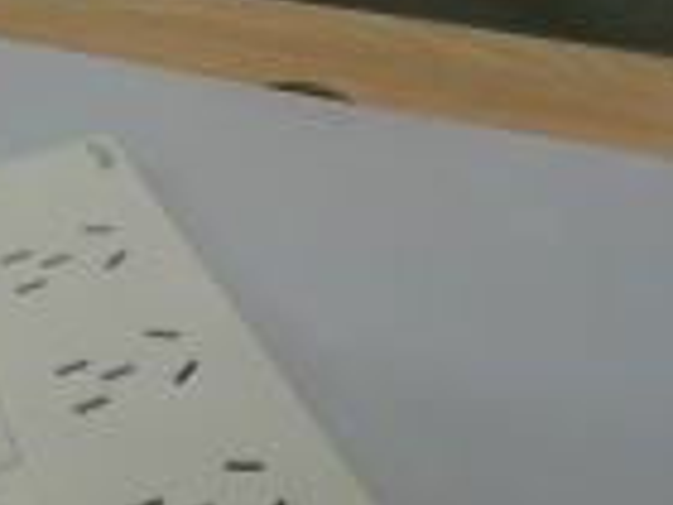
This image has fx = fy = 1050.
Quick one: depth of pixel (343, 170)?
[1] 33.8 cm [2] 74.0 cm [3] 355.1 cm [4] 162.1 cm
[1] 33.8 cm
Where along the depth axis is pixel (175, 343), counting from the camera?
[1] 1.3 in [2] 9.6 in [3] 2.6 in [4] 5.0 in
[2] 9.6 in
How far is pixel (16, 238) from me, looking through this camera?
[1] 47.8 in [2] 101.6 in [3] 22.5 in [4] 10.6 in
[4] 10.6 in
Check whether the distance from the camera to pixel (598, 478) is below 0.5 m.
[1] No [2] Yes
[2] Yes
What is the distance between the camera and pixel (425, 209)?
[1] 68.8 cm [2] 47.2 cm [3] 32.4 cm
[3] 32.4 cm
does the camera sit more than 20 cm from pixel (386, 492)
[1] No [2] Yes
[2] Yes
